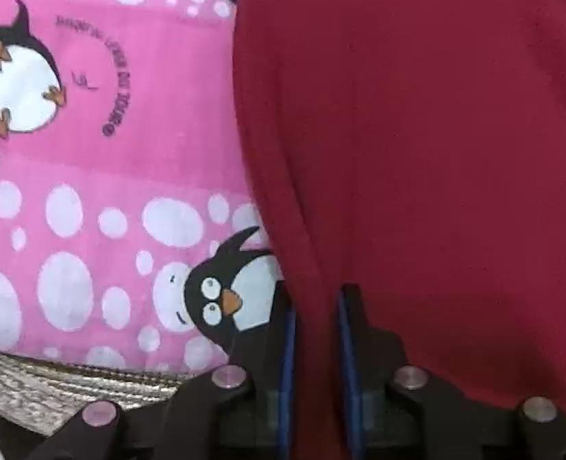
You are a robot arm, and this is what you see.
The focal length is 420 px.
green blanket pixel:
Not found.
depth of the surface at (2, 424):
11 cm.
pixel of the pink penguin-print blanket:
(20, 28)
